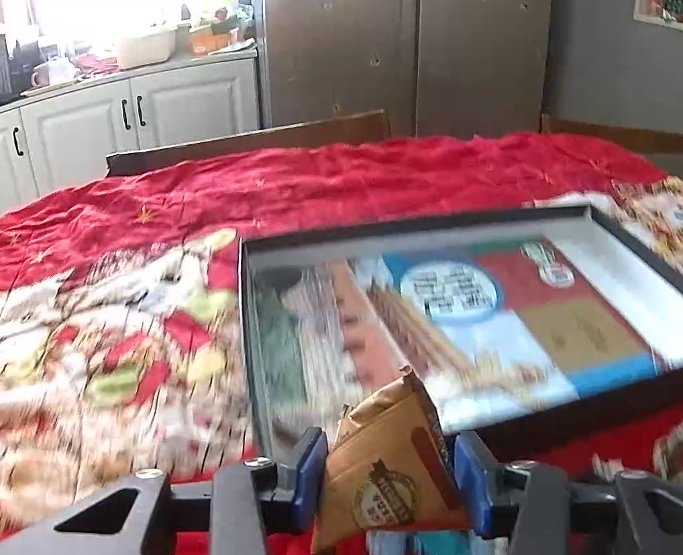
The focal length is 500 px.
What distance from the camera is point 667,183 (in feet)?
1.83

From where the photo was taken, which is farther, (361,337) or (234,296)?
(234,296)

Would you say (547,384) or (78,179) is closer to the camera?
(547,384)

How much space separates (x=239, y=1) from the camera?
1.72 meters

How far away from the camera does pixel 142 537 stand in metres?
0.07

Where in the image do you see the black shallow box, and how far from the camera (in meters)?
(640,259), 0.366 meters

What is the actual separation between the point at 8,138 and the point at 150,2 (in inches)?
32.27

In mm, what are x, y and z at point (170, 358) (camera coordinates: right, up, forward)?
(-117, -53, 323)

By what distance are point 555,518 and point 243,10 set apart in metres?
1.99

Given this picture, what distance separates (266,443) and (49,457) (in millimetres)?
146

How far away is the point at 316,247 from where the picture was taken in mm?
395

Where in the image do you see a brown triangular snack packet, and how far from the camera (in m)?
(389, 472), 0.119 m

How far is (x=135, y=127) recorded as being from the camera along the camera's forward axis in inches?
65.19

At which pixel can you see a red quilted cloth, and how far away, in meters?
[114,217], 0.515 meters

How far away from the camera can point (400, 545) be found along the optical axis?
0.20 metres

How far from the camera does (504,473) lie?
10.1cm

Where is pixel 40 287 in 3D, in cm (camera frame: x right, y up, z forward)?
(-28.3, -0.3, 40.7)

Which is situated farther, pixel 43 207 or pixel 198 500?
pixel 43 207

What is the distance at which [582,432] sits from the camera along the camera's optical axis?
0.24 m

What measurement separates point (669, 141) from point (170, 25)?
167.3cm
